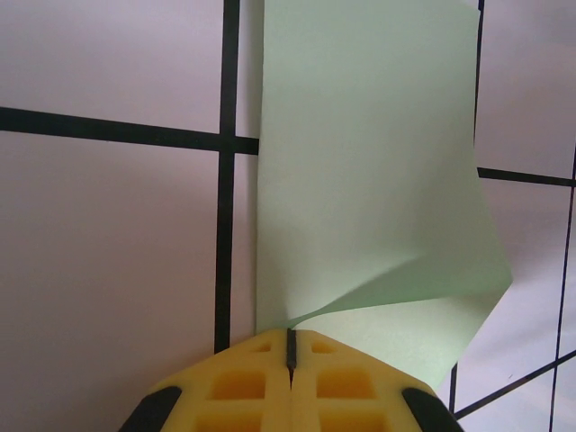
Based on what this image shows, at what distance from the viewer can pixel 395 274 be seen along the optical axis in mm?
115

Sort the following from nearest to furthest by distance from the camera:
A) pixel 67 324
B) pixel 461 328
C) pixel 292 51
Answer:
pixel 67 324
pixel 292 51
pixel 461 328

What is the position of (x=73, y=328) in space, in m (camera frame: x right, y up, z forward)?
(-0.042, -0.021, 0.069)

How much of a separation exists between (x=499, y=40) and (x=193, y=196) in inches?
5.46

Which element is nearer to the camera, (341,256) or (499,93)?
(341,256)

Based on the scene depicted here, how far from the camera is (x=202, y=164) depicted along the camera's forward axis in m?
0.080

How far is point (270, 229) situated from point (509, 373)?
15.3cm

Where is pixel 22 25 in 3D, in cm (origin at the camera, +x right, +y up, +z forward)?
(-4.5, 3.3, 6.1)

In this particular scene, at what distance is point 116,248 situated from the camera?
0.235 ft

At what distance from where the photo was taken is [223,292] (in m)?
0.085

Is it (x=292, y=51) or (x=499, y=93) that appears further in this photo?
(x=499, y=93)

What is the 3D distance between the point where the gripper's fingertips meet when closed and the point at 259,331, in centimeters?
1.0

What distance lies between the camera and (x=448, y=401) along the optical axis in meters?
0.142

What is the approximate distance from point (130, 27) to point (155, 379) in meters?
0.074

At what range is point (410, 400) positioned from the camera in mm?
60

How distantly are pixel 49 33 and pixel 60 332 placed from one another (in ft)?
0.181

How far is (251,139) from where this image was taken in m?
0.086

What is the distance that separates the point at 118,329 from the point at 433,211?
10.4cm

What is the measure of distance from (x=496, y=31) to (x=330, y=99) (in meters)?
0.091

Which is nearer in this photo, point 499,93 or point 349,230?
point 349,230

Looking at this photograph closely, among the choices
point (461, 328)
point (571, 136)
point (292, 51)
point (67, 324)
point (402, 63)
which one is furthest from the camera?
point (571, 136)

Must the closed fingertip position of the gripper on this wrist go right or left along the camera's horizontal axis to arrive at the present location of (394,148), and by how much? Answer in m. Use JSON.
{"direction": "right", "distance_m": 0.033}

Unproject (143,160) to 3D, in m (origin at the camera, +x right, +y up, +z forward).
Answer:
(-0.029, 0.012, 0.073)

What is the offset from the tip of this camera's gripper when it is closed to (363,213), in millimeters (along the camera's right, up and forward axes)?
(22, 35, 13)

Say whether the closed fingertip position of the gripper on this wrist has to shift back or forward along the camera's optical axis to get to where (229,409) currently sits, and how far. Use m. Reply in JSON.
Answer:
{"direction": "back", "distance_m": 0.035}

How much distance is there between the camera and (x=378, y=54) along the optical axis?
106 mm

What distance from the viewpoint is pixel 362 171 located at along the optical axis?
105 millimetres
